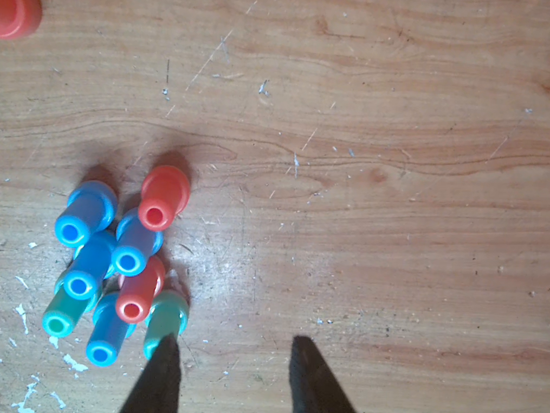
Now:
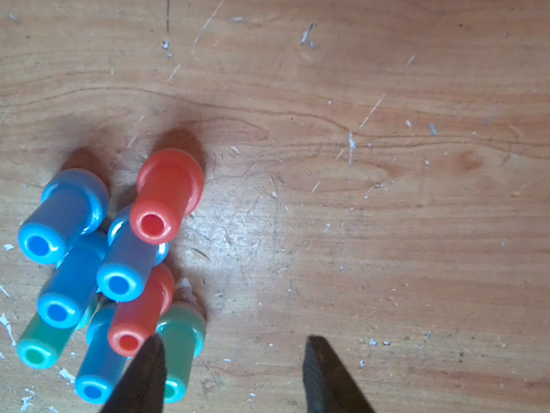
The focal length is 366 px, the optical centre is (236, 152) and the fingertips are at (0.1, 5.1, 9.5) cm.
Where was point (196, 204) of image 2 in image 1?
[184, 207]
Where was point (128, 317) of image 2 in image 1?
[132, 290]
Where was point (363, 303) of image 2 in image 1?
[310, 287]
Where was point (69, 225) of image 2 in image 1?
[91, 219]
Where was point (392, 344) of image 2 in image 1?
[334, 322]
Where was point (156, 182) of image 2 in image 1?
[157, 187]
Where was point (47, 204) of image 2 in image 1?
[75, 204]
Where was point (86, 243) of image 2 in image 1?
[99, 238]
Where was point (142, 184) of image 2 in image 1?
[145, 190]
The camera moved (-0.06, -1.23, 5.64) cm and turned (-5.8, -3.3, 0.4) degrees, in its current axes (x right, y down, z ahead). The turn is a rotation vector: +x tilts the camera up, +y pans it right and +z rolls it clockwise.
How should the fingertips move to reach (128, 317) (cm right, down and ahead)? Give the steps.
Match in image 1: (132, 290)
Lens distortion: small
Without the rotation = (132, 290) rotated by (5.8, 3.3, -0.4) degrees = (158, 248)
Disparity in y = 248 - 317 = -69 px
Pixels from centre = 248 - 152 = 96 px
Depth = (focal length · move down - pixels from centre · move ahead) / disparity = (366 · (-1.23) - 96 · 5.64) / (-69) = (-450.18 - 541.44) / (-69) = -991.62 / (-69) = 14.4 cm
Right of the camera ≈ -4.3 cm
Down from the camera ≈ 6.1 cm
Offset = (right, down, depth) - fingertips = (-4.3, 6.1, 14.4) - (0.1, 5.1, 9.5) = (-4.4, 1.0, 4.9) cm
Is that point where the fingertips would close? no
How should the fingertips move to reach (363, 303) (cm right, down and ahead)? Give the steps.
Match in image 1: (310, 287)
Lens distortion: small
Without the rotation = (310, 287) rotated by (5.8, 3.3, -0.4) degrees = (330, 247)
Disparity in y = 247 - 303 = -56 px
Pixels from centre = 247 - 152 = 95 px
Depth = (focal length · move down - pixels from centre · move ahead) / disparity = (366 · (-1.23) - 95 · 5.64) / (-56) = (-450.18 - 535.8) / (-56) = -985.98 / (-56) = 17.6 cm
Right of the camera ≈ 6.2 cm
Down from the camera ≈ 6.8 cm
Offset = (right, down, depth) - fingertips = (6.2, 6.8, 17.6) - (0.1, 5.1, 9.5) = (6.1, 1.7, 8.1) cm
Is that point where the fingertips would close? no
